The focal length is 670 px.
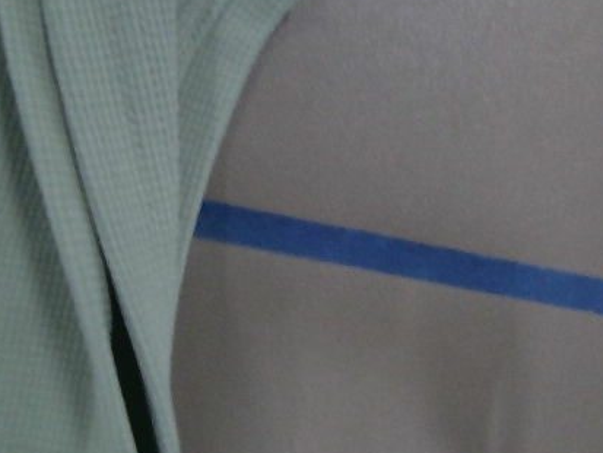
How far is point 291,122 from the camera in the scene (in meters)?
0.174

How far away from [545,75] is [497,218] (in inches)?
1.63

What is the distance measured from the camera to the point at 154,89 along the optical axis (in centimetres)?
16.0

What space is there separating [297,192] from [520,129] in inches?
2.50

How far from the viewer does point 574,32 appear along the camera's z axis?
0.184 m

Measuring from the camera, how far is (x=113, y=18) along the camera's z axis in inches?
6.22

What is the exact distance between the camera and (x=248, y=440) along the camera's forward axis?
0.172 metres

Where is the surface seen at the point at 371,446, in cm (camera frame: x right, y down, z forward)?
(1.8, 5.8, 17.7)

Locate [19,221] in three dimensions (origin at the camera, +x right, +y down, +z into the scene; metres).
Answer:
(-0.065, -0.001, 0.159)

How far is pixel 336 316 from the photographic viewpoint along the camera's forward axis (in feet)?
0.576

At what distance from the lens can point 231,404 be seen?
17.2 centimetres

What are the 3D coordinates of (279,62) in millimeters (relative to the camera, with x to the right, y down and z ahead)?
(-6, -42, 174)

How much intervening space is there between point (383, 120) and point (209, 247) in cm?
5.6

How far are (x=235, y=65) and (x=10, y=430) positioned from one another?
10.2cm

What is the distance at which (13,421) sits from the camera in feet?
0.518

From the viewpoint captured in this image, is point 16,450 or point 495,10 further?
point 495,10

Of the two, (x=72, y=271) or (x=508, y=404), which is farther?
(x=508, y=404)

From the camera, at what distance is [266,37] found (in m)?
0.171

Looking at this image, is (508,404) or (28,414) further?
(508,404)

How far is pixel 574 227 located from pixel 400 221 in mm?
49

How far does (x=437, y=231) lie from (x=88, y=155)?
0.294 feet
